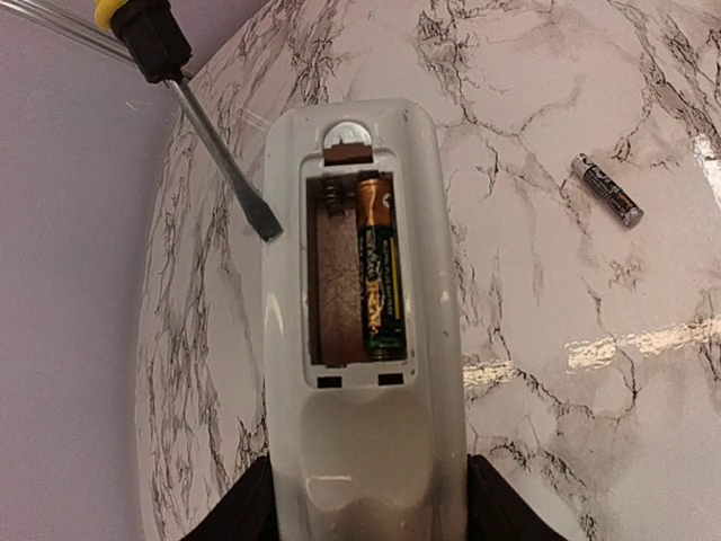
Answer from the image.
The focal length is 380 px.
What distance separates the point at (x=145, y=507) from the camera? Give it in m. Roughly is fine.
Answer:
around 0.39 m
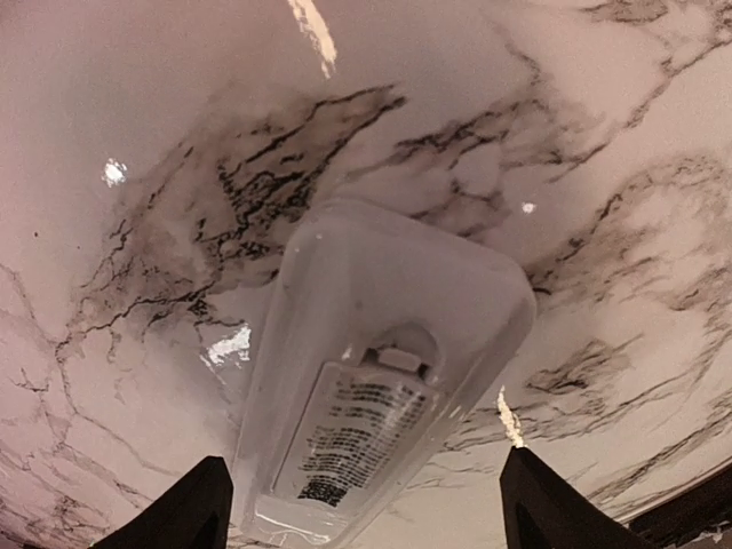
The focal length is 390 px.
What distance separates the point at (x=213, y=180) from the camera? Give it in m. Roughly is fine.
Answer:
around 0.08 m
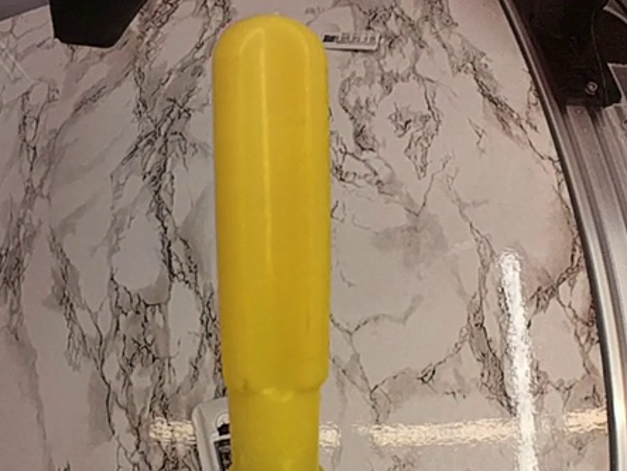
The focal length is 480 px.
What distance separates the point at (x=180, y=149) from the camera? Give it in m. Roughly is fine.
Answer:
around 0.39 m
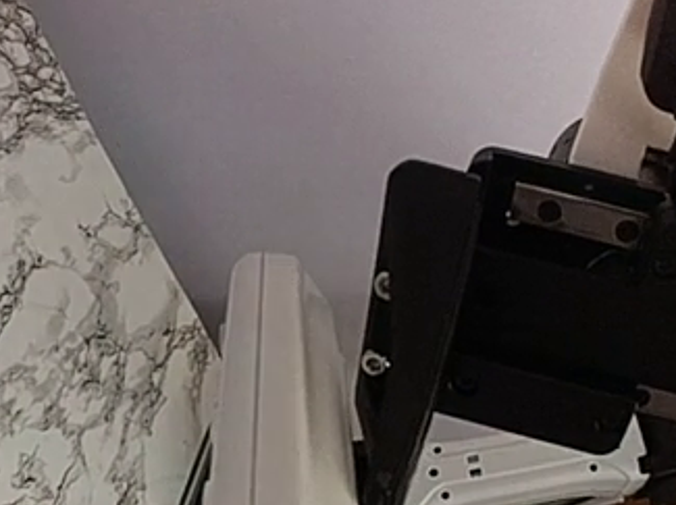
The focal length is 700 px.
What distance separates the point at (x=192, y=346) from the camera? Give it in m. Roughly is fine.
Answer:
around 0.61 m
